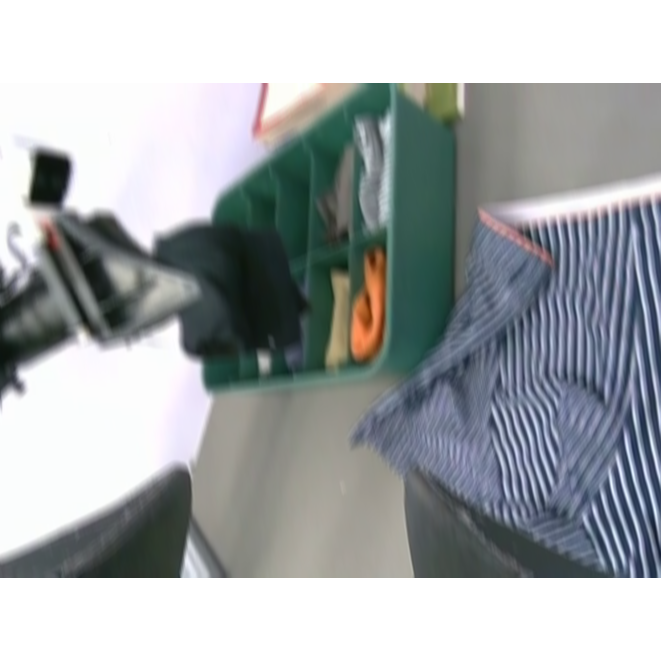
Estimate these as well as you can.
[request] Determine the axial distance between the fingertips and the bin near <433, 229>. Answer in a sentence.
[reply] Counting only the direction the gripper points, the bin near <433, 229> is ahead of the jaw tips by 0.286m.
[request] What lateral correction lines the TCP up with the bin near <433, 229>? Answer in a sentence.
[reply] To line the gripper up with the bin near <433, 229>, it needs to move 0.101m right.
